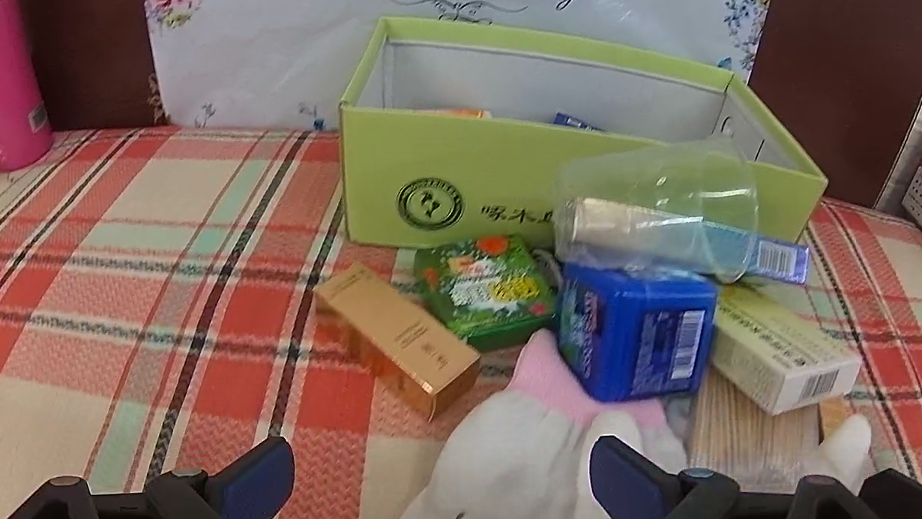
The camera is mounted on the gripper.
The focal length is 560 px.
<question>Which direction, right or left, would a camera pan that heads away from the hard blue tub at (636, 334)?</question>
<answer>Left.</answer>
<question>If the robot kept only the left half of the image, would the part of the hard blue tub at (636, 334) still be visible?</question>
<answer>No.</answer>
